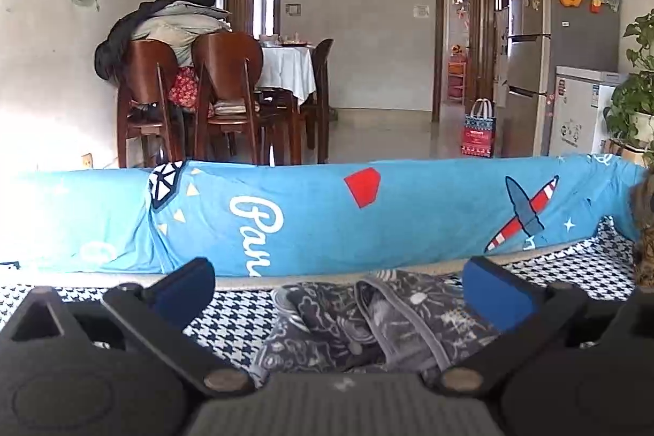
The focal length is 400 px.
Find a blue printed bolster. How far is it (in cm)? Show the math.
Position in the image: (335, 222)
Edges: (319, 164), (321, 274)
Size in the image = √((321 - 319)² + (274 - 164)²) = 110 px
Actual size ≈ 18.1 cm
Distance from the camera = focal length · actual size / size in the image = 400 · 18.1 / 110 = 65.8 cm
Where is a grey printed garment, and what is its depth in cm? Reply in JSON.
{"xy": [362, 323], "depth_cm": 41.7}
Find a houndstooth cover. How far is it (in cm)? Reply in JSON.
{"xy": [238, 308], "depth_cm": 54.7}
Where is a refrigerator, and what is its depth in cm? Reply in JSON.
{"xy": [554, 40], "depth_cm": 208.1}
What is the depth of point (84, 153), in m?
1.67
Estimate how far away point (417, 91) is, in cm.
433.5
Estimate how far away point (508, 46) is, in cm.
271.7
